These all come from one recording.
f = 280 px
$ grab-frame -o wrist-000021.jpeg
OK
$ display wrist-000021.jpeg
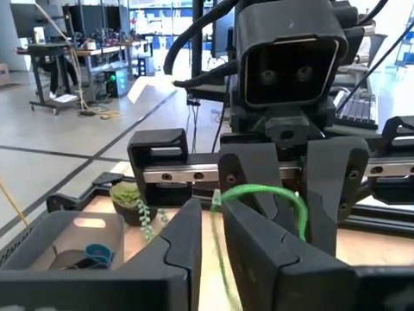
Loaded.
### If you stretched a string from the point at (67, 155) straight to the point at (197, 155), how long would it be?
2.94 metres

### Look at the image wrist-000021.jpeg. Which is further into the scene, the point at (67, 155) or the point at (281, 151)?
The point at (67, 155)

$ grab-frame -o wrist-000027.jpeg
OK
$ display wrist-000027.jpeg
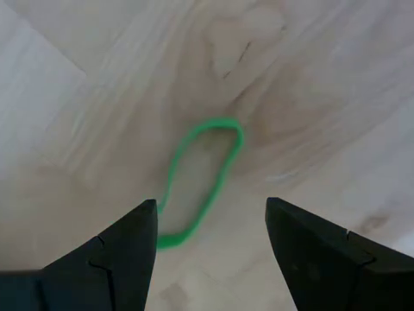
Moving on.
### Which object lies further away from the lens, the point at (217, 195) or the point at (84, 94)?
The point at (217, 195)

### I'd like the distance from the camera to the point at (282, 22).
0.10 metres

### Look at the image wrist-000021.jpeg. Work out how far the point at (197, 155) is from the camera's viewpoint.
0.18 metres

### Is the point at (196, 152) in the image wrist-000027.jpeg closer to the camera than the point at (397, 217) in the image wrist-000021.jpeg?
Yes

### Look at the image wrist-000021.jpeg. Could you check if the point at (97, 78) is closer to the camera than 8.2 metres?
Yes

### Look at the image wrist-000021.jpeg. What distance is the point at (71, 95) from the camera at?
4.22 metres

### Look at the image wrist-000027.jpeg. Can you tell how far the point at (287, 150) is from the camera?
0.12 metres

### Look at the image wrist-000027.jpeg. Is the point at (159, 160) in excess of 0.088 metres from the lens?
Yes

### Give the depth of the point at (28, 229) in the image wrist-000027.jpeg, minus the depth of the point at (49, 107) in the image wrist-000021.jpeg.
-4.00 metres

